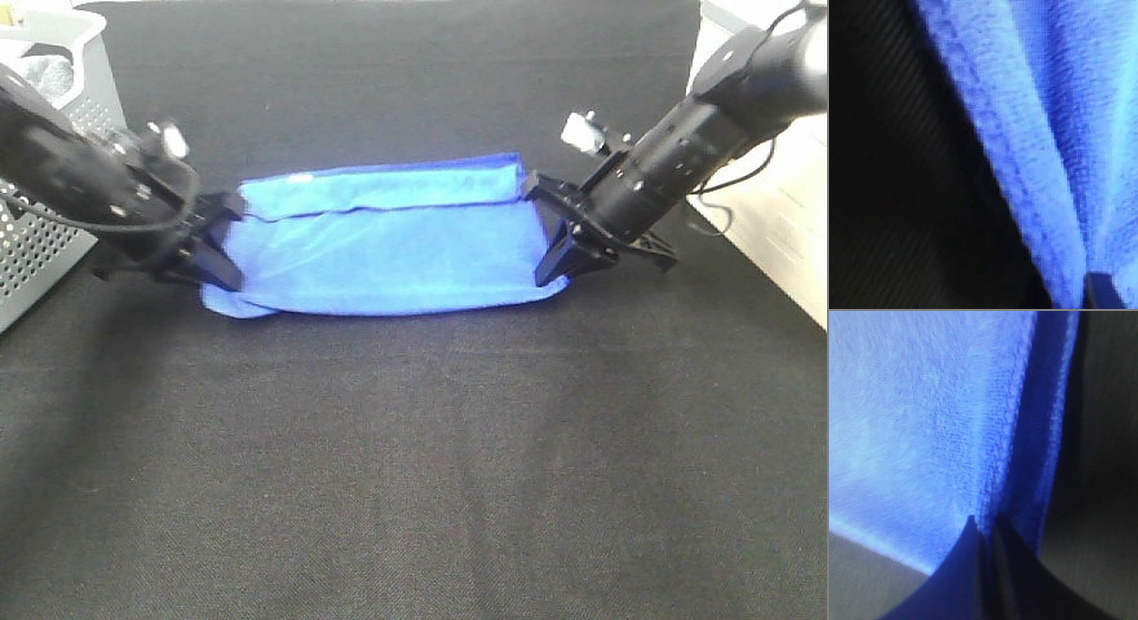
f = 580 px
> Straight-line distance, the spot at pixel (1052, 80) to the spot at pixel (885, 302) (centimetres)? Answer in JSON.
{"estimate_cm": 6.4}
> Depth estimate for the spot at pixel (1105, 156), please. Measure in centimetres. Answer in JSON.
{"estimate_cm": 14.6}
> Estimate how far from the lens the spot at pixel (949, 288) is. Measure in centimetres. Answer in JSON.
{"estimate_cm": 14.3}
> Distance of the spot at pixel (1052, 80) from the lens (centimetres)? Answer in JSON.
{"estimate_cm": 14.0}
